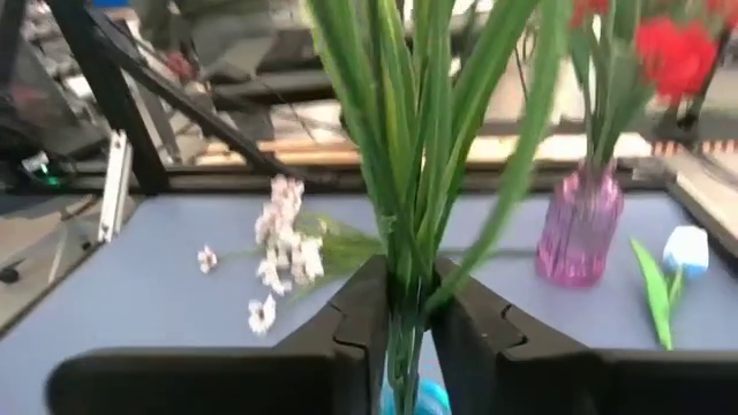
Prompt: Tell me the along-axis distance from the gripper's tips to the green leaf at (x=657, y=288). (Unit: millimeters)
Response: Approximately 193 millimetres

Prompt: How should I move — left/right, up/down — so the gripper aims at the green leaf at (x=657, y=288)? (Unit: millimeters)
Response: Right 247 millimetres, down 130 millimetres

